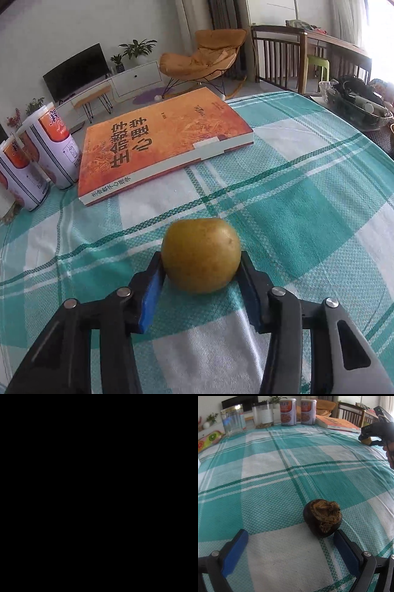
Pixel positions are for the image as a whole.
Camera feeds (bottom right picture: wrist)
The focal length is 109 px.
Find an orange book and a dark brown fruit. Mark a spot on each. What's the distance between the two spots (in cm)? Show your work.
Orange book: at (338, 423), depth: about 35.6 cm
Dark brown fruit: at (322, 518), depth: about 9.8 cm
Difference across the image: about 40.1 cm
Depth difference = 35.6 - 9.8 = 25.8 cm
Distance = sqrt(difference across the image^2 + depth difference^2) = sqrt(40.1^2 + 25.8^2) = 47.7 cm
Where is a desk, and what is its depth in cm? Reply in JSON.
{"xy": [273, 475], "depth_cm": 17.1}
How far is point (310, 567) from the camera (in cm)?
9.0
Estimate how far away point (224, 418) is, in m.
0.266
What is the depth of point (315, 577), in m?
0.083
